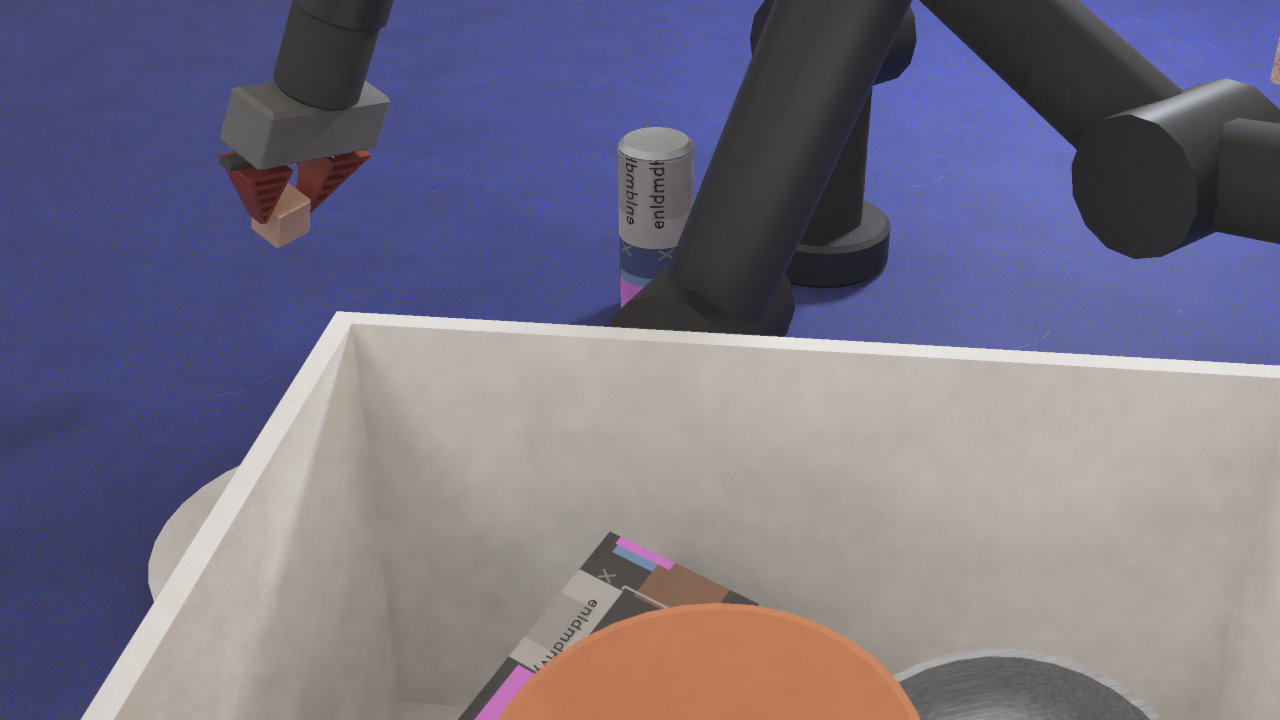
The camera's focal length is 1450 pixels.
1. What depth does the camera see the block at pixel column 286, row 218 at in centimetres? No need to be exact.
96cm
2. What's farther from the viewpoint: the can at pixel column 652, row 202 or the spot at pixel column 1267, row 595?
The can at pixel column 652, row 202
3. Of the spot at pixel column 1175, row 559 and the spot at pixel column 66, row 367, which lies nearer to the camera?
The spot at pixel column 1175, row 559
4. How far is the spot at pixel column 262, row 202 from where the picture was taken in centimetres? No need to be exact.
94cm
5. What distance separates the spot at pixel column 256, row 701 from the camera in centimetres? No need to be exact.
52cm
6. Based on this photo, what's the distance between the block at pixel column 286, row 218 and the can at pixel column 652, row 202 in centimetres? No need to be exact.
25cm
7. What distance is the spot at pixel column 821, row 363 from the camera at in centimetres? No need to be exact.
59cm
